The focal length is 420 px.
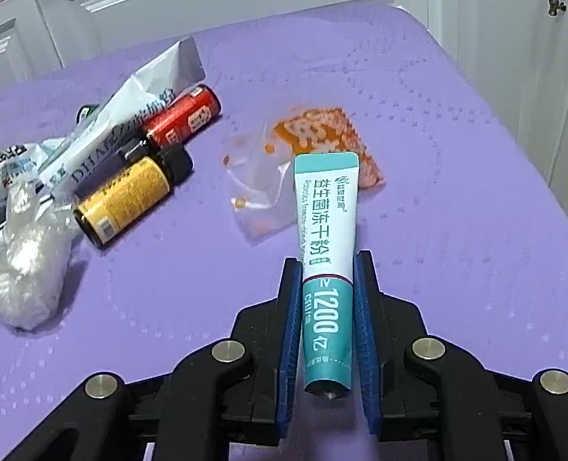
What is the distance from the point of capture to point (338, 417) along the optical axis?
0.127m

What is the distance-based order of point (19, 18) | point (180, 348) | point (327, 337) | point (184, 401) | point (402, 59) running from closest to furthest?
point (184, 401), point (327, 337), point (180, 348), point (402, 59), point (19, 18)

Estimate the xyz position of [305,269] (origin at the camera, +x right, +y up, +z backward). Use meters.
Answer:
(0.006, -0.011, -0.119)

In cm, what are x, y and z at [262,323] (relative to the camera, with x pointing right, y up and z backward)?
(-0.5, -2.2, -9.4)

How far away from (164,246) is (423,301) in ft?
0.398

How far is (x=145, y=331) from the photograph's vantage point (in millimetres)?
166

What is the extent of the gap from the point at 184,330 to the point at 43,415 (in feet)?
0.249

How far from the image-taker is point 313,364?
4.09 inches

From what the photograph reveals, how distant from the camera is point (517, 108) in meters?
0.657

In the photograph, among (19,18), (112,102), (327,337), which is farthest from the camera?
(19,18)

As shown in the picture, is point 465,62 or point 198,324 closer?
point 198,324

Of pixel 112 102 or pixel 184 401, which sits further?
pixel 112 102

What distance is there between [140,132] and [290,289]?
180 millimetres

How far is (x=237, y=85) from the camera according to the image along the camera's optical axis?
0.300 m

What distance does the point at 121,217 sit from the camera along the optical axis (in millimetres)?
203

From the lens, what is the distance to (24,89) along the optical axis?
42.2 centimetres

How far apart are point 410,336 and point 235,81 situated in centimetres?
26.8

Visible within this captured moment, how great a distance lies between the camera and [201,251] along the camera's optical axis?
0.191m

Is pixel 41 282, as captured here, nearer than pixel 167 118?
Yes

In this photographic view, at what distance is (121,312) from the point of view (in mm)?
174

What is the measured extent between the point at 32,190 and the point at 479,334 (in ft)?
0.679

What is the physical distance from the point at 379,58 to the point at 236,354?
0.272m

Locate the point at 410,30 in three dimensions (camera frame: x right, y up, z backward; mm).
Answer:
(109, 174, -323)
